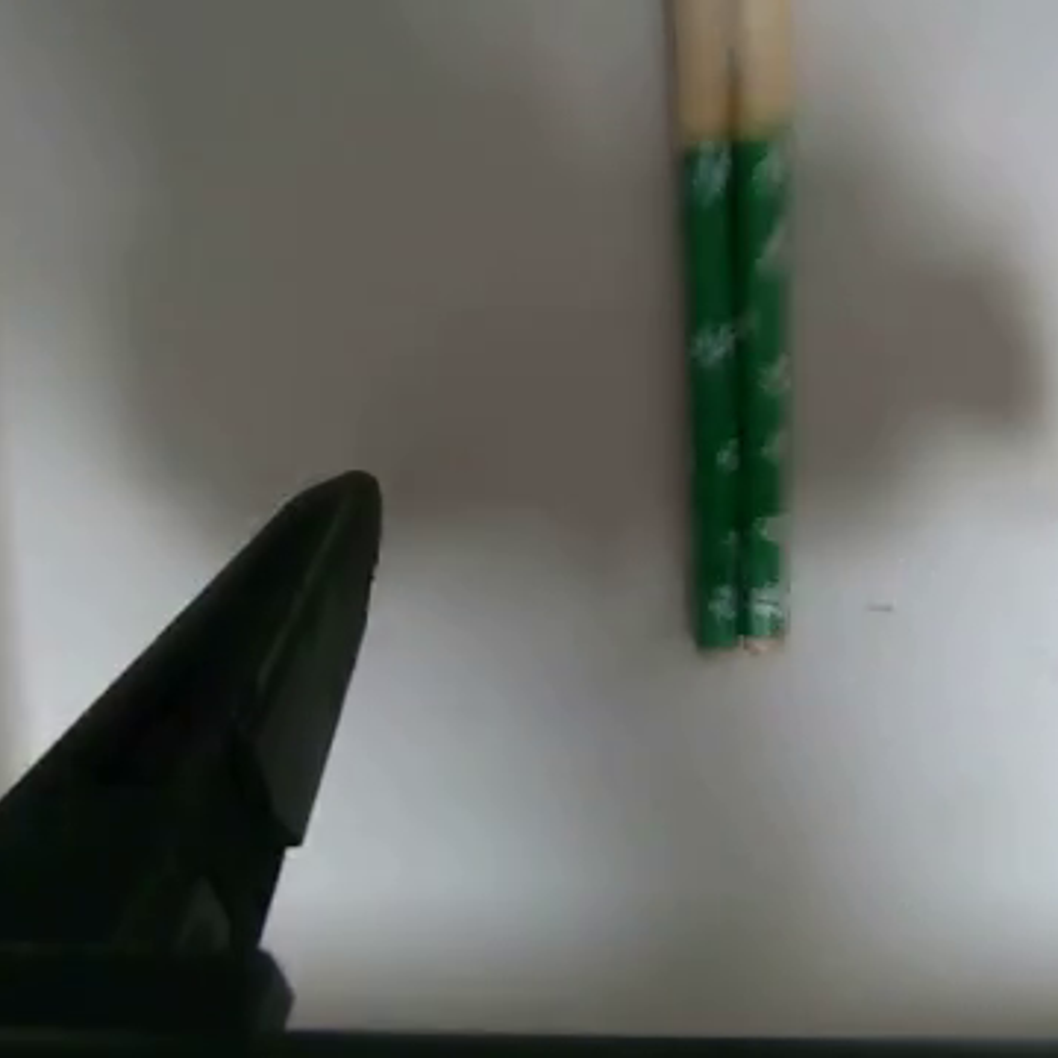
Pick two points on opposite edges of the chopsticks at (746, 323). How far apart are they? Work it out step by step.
Physical span ≈ 1.6 cm
Edges: (687, 326), (790, 322)
Apparent span = sqrt((790 - 687)^2 + (326 - 322)^2) = 103 px
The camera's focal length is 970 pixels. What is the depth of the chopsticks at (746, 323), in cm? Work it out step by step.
Depth = focal length * physical span / apparent span = 970 * 1.6 / 103 = 15.1 cm
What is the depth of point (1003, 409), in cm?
16.4
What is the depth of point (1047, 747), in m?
0.185
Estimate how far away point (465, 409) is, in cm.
15.2
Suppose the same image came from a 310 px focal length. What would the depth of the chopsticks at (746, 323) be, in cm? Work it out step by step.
Depth = focal length * physical span / apparent span = 310 * 1.6 / 103 = 4.8 cm
